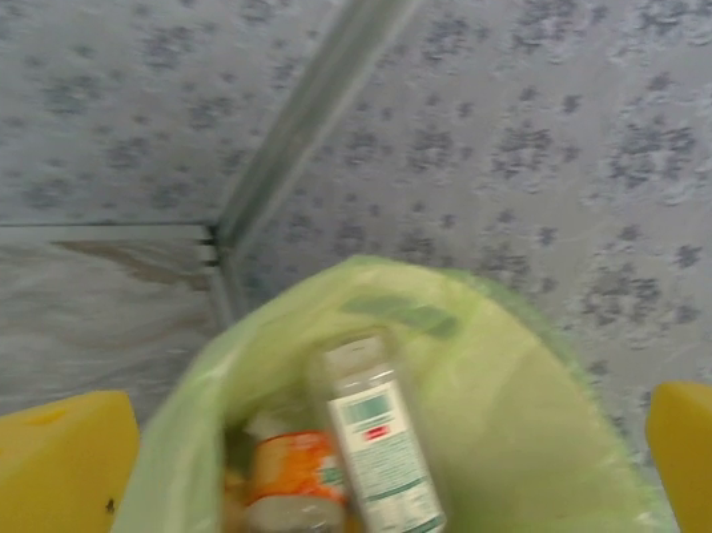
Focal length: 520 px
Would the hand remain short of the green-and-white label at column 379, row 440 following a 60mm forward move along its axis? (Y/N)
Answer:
Y
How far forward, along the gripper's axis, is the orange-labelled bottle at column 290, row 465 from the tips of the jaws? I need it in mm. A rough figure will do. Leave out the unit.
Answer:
158
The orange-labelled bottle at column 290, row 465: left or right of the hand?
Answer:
left
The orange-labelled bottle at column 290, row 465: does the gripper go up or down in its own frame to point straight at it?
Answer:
down
